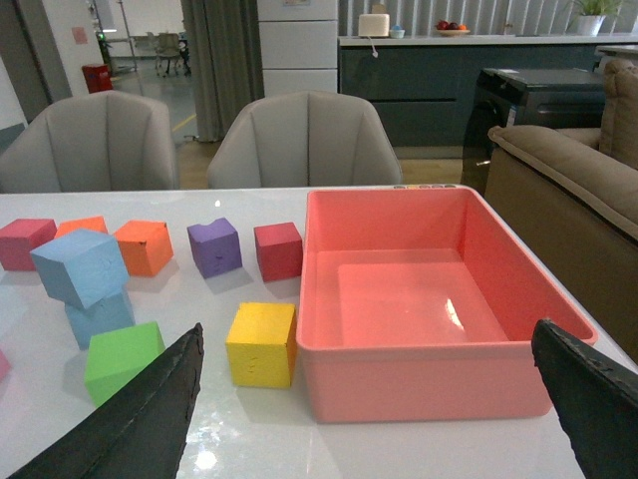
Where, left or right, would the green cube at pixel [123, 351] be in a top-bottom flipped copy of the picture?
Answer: left
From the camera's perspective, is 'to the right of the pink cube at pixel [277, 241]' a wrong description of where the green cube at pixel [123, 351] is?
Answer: yes
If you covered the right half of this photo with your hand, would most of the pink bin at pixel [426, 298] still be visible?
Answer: no
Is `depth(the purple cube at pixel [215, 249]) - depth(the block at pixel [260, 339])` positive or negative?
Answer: positive
